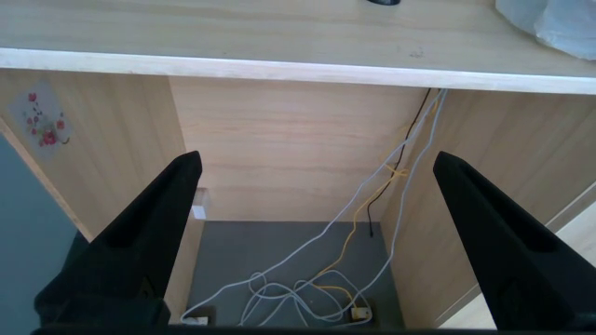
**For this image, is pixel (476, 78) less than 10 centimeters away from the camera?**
no

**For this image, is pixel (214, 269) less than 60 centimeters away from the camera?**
no

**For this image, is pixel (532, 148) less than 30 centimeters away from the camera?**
no

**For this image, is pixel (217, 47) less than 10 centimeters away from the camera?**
no

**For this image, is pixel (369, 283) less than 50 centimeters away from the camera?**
no

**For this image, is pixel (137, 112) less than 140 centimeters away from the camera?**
yes

